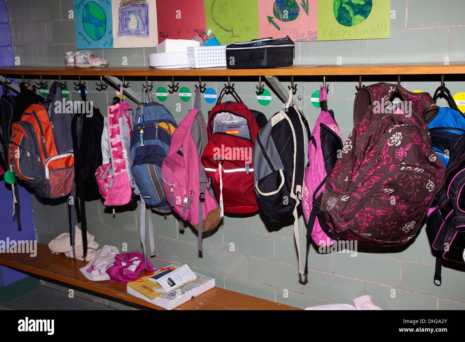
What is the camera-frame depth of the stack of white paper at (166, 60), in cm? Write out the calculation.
Edges: (148, 61), (189, 59)
Actual size across the line of sight ≈ 20.5 cm
Apparent size = √((189 - 148)² + (61 - 59)²) = 41 px
Focal length ≈ 420 px
Distance from the camera = focal length · actual size / apparent size = 420 · 20.5 / 41 = 210.0 cm
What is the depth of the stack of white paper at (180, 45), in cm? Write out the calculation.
Edges: (156, 46), (199, 44)
Actual size across the line of sight ≈ 22.2 cm
Apparent size = √((199 - 156)² + (46 - 44)²) = 43 px
Distance from the camera = focal length · actual size / apparent size = 420 · 22.2 / 43 = 216.8 cm
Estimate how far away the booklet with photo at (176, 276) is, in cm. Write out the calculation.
Edges: (150, 278), (196, 276)
Actual size across the line of sight ≈ 27.4 cm
Apparent size = √((196 - 150)² + (278 - 276)²) = 46 px
Distance from the camera = focal length · actual size / apparent size = 420 · 27.4 / 46 = 250.2 cm
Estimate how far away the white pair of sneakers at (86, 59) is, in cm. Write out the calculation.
Edges: (64, 59), (107, 59)
Actual size across the line of sight ≈ 25.6 cm
Apparent size = 107 - 64 = 43 px
Distance from the camera = focal length · actual size / apparent size = 420 · 25.6 / 43 = 250.0 cm
